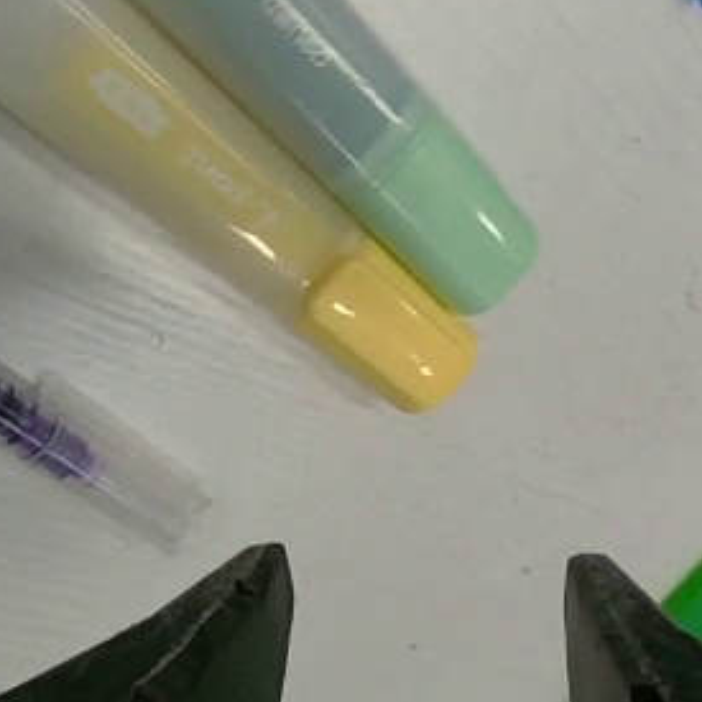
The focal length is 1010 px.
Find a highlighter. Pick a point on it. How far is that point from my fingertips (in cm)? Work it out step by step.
Where the fingertips would meet: pixel (422, 559), depth: about 14.9 cm
Highlighter: pixel (21, 16), depth: about 14.3 cm
Forward = object depth - fingertip depth = 14.3 - 14.9 = -0.6 cm
Right of the fingertips: about -5.8 cm
Down from the fingertips: about -7.9 cm
Distance = sqrt(forward^2 + right^2 + down^2) = sqrt((-0.6)^2 + (-5.8)^2 + (-7.9)^2) = 9.8 cm
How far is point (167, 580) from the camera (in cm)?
22.0
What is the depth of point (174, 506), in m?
0.208
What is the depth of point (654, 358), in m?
0.261
